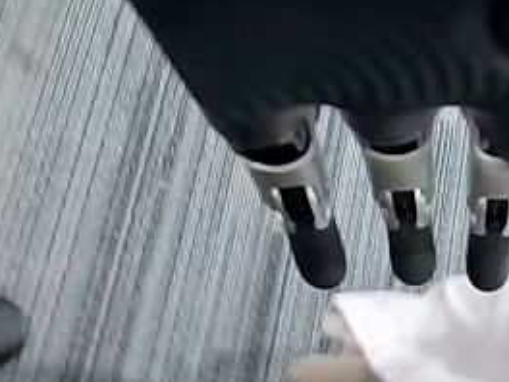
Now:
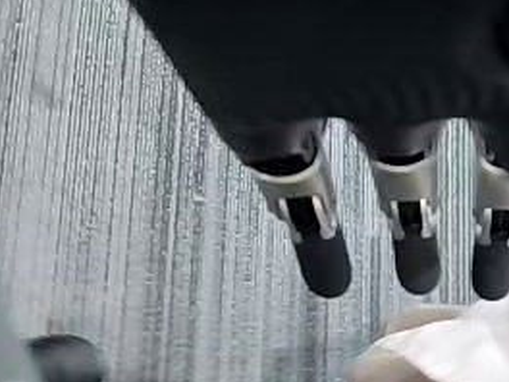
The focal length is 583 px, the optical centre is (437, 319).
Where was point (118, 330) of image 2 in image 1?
[52, 305]
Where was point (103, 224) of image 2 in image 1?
[57, 194]
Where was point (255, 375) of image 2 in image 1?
[191, 373]
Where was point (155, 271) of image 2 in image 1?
[103, 250]
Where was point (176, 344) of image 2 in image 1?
[111, 328]
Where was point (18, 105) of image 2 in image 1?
out of view
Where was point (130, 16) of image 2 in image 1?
out of view
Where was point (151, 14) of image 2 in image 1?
on the gripper
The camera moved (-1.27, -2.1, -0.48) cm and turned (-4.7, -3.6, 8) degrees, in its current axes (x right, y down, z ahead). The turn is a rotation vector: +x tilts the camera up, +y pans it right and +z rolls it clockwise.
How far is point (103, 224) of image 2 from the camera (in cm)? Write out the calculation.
In image 1: (57, 194)
Lens distortion: small
Corrected for the turn = (57, 194) rotated by (4.7, 3.6, -8) degrees = (85, 200)
Shift in y = 200 − 224 = -24 px
Pixels from centre = 200 − 319 = -119 px
Depth = (focal length × move down − pixels from centre × move ahead) / shift = (583 × (-2.1) − (-119) × (-0.48)) / (-24) = (-1224.3 − 57.12) / (-24) = -1281.42 / (-24) = 53.4 cm
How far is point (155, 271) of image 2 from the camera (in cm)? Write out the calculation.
In image 1: (103, 250)
Lens distortion: small
Corrected for the turn = (103, 250) rotated by (4.7, 3.6, -8) degrees = (138, 248)
Shift in y = 248 − 271 = -23 px
Pixels from centre = 248 − 319 = -71 px
Depth = (focal length × move down − pixels from centre × move ahead) / shift = (583 × (-2.1) − (-71) × (-0.48)) / (-23) = (-1224.3 − 34.08) / (-23) = -1258.38 / (-23) = 54.7 cm
